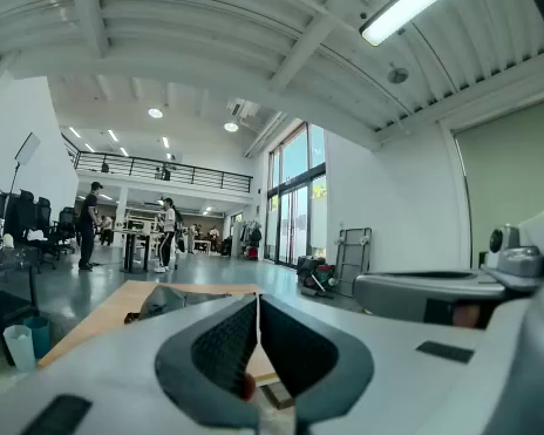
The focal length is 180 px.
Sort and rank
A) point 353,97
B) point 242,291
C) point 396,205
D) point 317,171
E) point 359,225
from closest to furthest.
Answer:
point 242,291, point 353,97, point 396,205, point 359,225, point 317,171

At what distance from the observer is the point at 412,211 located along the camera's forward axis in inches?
80.79

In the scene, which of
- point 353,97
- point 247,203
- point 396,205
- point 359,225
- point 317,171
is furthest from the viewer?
point 247,203

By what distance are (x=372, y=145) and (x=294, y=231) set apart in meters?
2.980

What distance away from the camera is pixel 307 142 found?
4.506 m

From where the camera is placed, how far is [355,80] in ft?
5.191

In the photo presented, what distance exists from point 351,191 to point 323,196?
3.502 ft

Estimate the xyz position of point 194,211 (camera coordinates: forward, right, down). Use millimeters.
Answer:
(6054, -2826, -194)

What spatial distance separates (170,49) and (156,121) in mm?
4298

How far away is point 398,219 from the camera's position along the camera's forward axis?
2.220 metres

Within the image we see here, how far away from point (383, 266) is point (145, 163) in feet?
22.106

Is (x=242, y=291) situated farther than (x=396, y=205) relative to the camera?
No

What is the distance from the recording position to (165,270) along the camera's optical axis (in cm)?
312.8

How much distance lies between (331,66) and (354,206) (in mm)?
2169

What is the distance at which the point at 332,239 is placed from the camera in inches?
127.35

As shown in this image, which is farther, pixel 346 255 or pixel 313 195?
pixel 313 195

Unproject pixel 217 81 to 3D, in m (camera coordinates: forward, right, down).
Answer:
(1.424, -0.521, -1.355)

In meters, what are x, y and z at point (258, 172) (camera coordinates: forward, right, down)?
(6.458, -0.494, -1.668)

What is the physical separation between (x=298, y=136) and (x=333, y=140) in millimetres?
1818

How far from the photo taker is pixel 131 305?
685mm

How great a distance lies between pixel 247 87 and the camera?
1559mm

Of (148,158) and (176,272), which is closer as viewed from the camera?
(176,272)

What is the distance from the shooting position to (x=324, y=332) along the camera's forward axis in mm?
67
